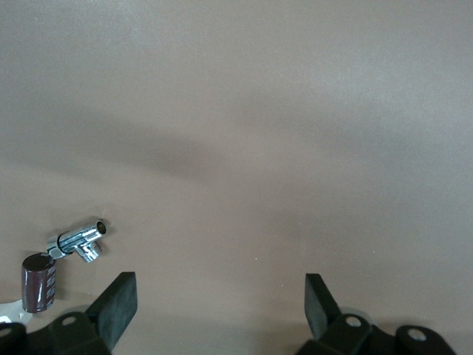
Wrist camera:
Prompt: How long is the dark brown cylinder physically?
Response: Around 6.4 cm

